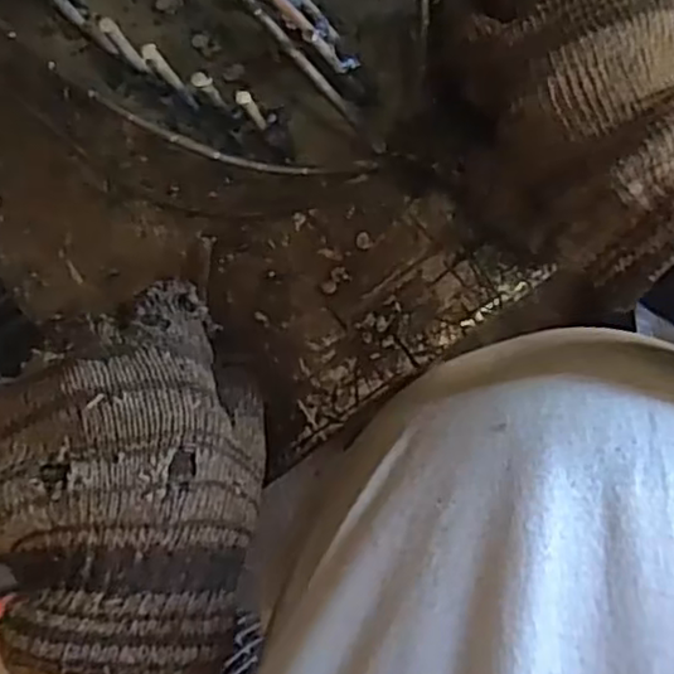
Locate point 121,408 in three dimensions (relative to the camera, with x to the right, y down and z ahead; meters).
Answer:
(-0.078, 0.025, 0.300)

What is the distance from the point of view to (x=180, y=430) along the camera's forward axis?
11.97 inches

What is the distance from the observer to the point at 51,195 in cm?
40.7

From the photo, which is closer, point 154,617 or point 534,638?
point 534,638

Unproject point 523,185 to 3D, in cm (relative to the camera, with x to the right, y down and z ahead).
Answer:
(7.4, -6.0, 30.9)

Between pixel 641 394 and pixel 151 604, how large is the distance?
0.187 metres

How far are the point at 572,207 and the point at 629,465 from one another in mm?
95

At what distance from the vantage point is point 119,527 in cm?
28.9

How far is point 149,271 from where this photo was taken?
398 mm

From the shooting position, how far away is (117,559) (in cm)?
28.7

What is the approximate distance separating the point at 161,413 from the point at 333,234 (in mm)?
131

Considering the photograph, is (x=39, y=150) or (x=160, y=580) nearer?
(x=160, y=580)

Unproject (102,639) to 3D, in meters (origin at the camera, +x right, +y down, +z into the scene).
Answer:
(-0.076, 0.097, 0.278)

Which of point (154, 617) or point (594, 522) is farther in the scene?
point (154, 617)

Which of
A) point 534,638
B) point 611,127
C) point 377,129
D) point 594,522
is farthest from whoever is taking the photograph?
point 377,129

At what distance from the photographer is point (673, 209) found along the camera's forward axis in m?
0.279

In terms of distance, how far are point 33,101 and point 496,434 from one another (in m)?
0.286

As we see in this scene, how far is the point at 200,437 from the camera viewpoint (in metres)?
0.308

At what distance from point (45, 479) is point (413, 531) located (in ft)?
0.430

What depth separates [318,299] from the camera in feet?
1.273

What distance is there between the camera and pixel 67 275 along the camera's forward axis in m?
0.405

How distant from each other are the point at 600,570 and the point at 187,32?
0.313m

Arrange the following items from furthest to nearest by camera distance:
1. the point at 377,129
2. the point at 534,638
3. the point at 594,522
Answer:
the point at 377,129 → the point at 594,522 → the point at 534,638
